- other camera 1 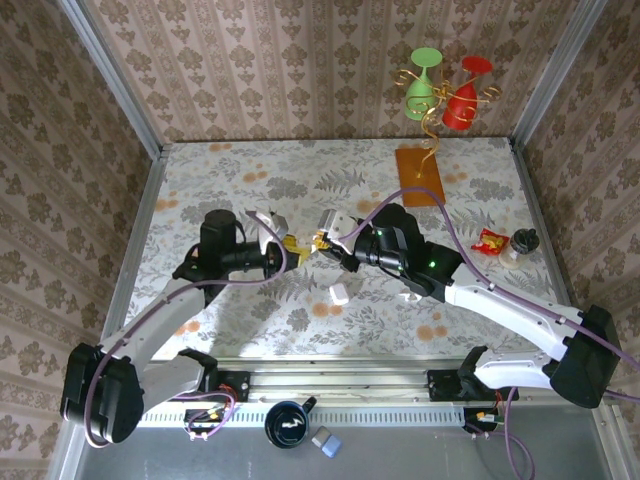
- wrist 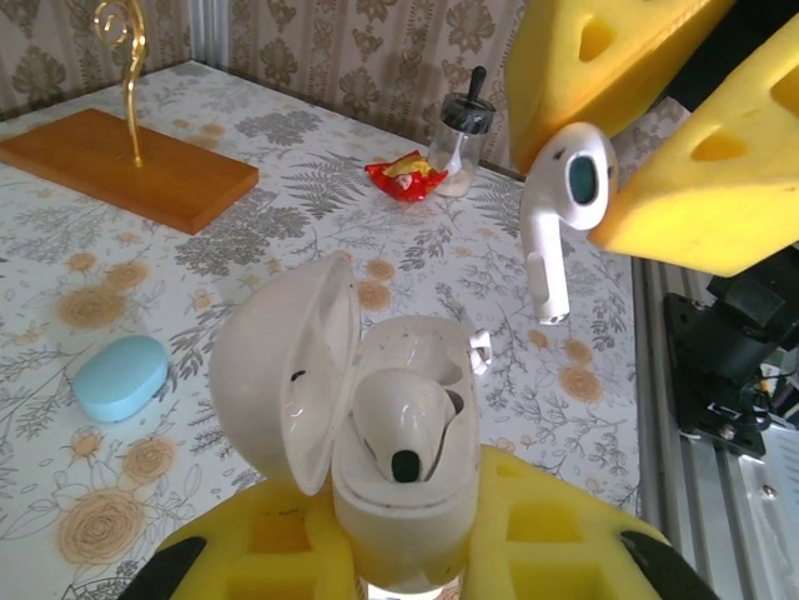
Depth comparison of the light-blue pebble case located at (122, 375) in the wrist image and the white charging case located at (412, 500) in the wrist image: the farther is the light-blue pebble case.
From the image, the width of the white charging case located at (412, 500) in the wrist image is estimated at 4.2 cm.
